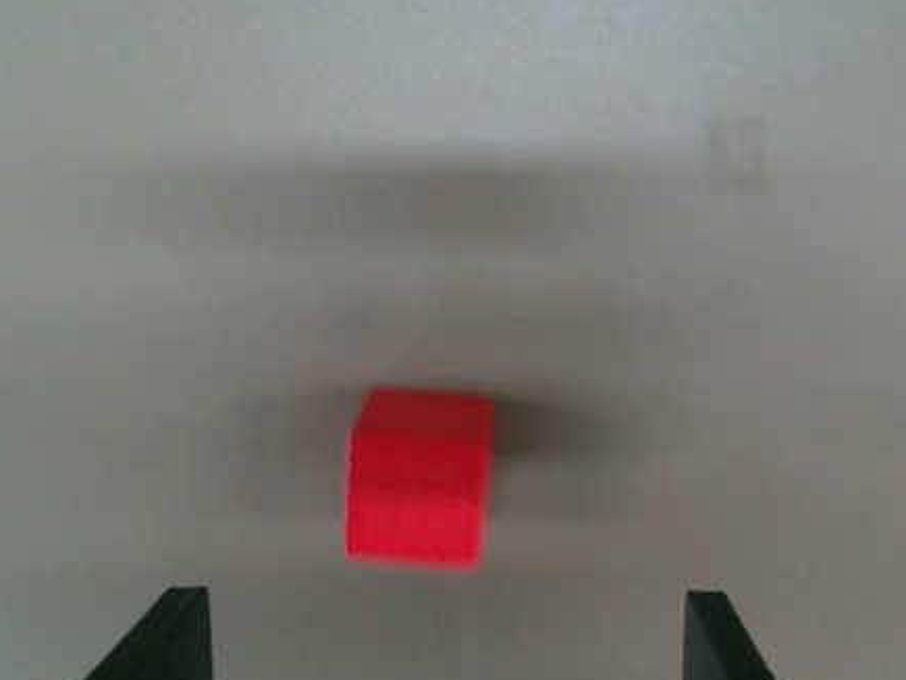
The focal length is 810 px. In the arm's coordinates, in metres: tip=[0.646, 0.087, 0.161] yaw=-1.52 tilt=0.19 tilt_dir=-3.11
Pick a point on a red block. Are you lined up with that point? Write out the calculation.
Red block: at (418, 446)
Spot straight below the gripper: (475, 347)
Gap right in the picture ≈ -0.018 m
Gap up in the picture ≈ -0.019 m
Picture right, in the arm's axes = (cos(yaw), sin(yaw)) = (cos(-1.52), sin(-1.52)) = (0.051, -0.999)
Picture up, in the arm's axes = (-sin(yaw), cos(yaw)) = (0.999, 0.051)
Move = gap right · picture right + gap up · picture up = -0.018 · (0.051, -0.999) + (-0.019) · (0.999, 0.051) = (-0.020, 0.017) m
New position = tip + move = (0.646, 0.087) + (-0.020, 0.017) = (0.626, 0.104) m
Length of the move = √((-0.020)² + 0.017²) = 0.026 m
Lined up (within 0.02 m)? 0.026 ≥ 0.02, so no
